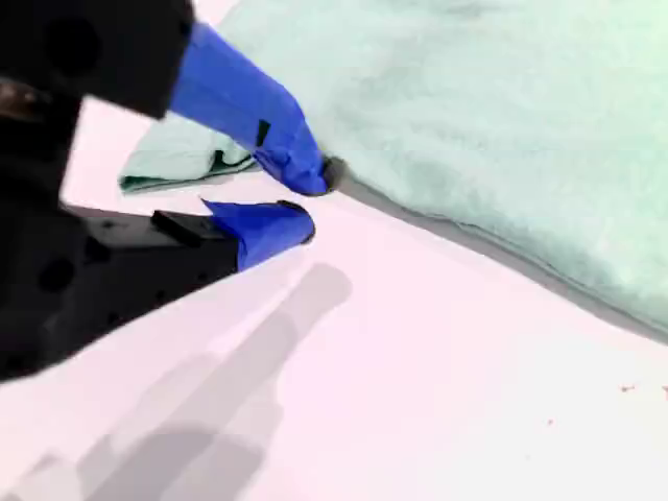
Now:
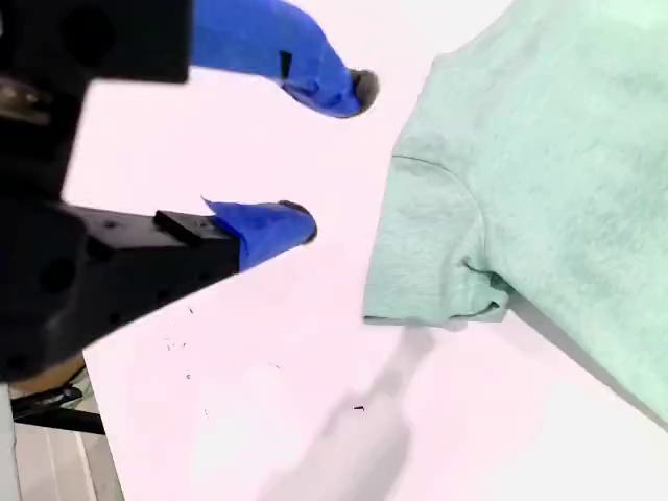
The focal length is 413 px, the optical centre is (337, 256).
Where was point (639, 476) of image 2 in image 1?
[347, 299]
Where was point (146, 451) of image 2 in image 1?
out of view
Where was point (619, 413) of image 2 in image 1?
[342, 256]
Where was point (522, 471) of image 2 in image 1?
[251, 323]
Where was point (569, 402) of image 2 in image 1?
[305, 256]
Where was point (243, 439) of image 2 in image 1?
out of view
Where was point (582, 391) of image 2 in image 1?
[318, 246]
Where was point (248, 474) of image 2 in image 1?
out of view
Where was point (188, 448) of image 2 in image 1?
out of view
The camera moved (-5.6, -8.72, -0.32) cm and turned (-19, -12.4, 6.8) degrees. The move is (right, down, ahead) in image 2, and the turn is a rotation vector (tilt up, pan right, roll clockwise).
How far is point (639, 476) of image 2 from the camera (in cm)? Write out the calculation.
Match in image 1: (347, 299)
Lens distortion: small
With the camera's turn undone = (347, 299) rotated by (19, 12.4, -6.8) degrees = (437, 152)
Shift in y = 152 − 476 = -324 px
Pixels from centre = 152 − 256 = -104 px
Depth = (focal length × move down − pixels from centre × move ahead) ÷ shift = (413 × (-8.72) − (-104) × (-0.32)) ÷ (-324) = (-3601.36 − 33.28) ÷ (-324) = -3634.64 ÷ (-324) = 11.2 cm
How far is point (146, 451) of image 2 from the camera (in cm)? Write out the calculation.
Match in image 1: out of view, so can't triangulate
Depth by eye ≈ 24.2 cm
